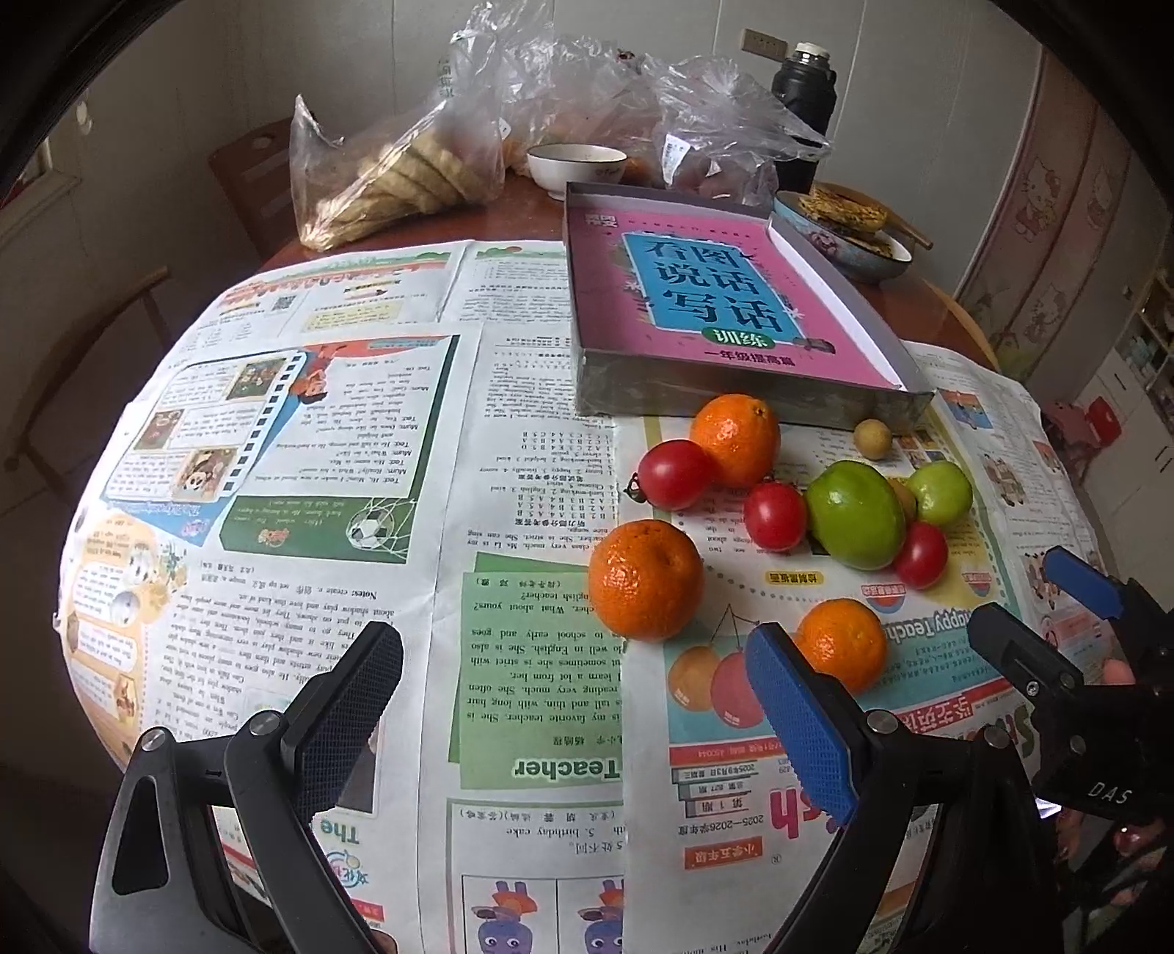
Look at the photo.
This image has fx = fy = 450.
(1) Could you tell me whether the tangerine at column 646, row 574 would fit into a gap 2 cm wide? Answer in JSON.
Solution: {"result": false}
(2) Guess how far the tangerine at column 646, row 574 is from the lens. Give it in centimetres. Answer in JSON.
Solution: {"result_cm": 13.9}
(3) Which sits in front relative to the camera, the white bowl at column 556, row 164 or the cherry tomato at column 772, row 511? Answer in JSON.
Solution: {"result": "cherry tomato"}
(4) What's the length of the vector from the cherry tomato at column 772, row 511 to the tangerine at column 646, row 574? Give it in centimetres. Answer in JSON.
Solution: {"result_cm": 7.1}
